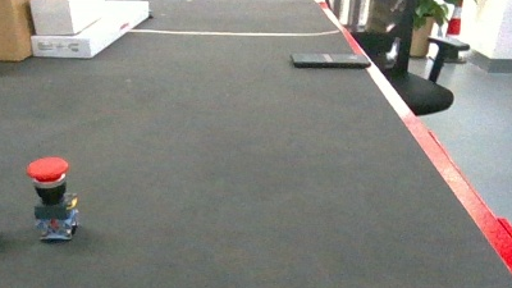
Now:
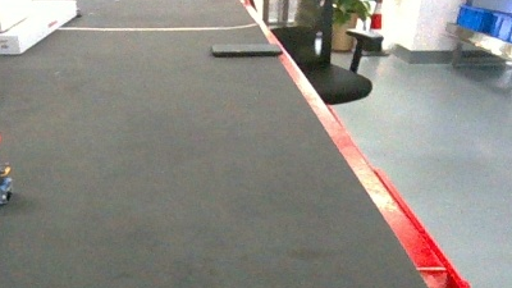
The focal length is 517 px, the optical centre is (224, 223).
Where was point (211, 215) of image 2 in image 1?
[306, 270]
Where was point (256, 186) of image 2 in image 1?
[356, 232]
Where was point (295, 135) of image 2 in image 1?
[395, 166]
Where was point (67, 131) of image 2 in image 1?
[138, 150]
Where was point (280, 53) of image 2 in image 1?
[368, 65]
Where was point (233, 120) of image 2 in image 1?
[322, 145]
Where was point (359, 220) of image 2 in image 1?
out of view
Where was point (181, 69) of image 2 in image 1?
[260, 81]
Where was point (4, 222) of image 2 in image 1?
[68, 263]
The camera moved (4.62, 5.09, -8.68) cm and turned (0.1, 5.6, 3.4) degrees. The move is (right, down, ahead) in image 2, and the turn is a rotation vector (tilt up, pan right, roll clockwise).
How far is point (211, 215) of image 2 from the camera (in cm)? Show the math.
In image 1: (306, 270)
Lens distortion: small
With the camera's turn undone = (306, 270) rotated by (-0.1, -5.6, -3.4) degrees = (257, 267)
Parallax in y = 267 - 215 = 52 px
Pixels from centre = 267 - 223 = 44 px
Depth = (focal length * move down - pixels from centre * move ahead) / parallax = (517 * 5.09 - 44 * (-8.68)) / 52 = (2631.53 - (-381.92)) / 52 = 3013.45 / 52 = 58.0 cm
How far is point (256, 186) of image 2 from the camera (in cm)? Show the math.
In image 1: (356, 232)
Lens distortion: small
With the camera's turn undone = (356, 232) rotated by (-0.1, -5.6, -3.4) degrees = (304, 227)
Parallax in x = 304 - 256 = 48 px
Pixels from centre = 304 - 224 = 80 px
Depth = (focal length * move right - pixels from centre * move ahead) / parallax = (517 * 4.62 - 80 * (-8.68)) / 48 = (2388.54 - (-694.4)) / 48 = 3082.94 / 48 = 64.2 cm
